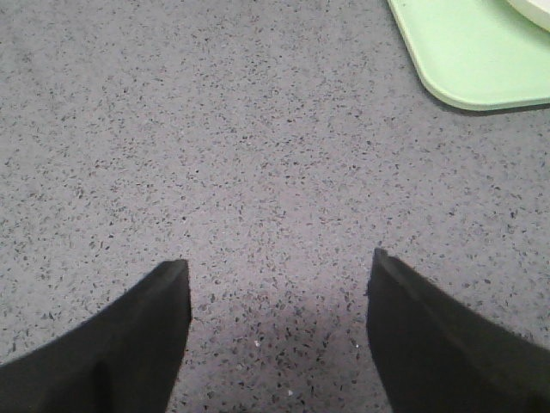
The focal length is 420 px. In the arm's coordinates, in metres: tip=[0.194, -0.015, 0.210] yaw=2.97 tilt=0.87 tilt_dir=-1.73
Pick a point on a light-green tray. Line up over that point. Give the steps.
Light-green tray: at (479, 56)
Going straight down, the gripper lands at: (270, 361)
Offset right in the image ≈ 0.144 m
Offset up in the image ≈ 0.205 m
Image right, in the arm's axes = (cos(yaw), sin(yaw)) = (cos(2.97), sin(2.97)) = (-0.985, 0.171)
Image up, in the arm's axes = (-sin(yaw), cos(yaw)) = (-0.171, -0.985)
Move = offset right * image right + offset up * image up = 0.144 * (-0.985, 0.171) + 0.205 * (-0.171, -0.985) = (-0.177, -0.177) m
Target = tip + move = (0.194, -0.015) + (-0.177, -0.177) = (0.017, -0.192) m
Distance to move = sqrt((-0.177)^2 + (-0.177)^2) = 0.250 m
Lined up before moving (within 0.02 m)? 0.250 >= 0.02, so no
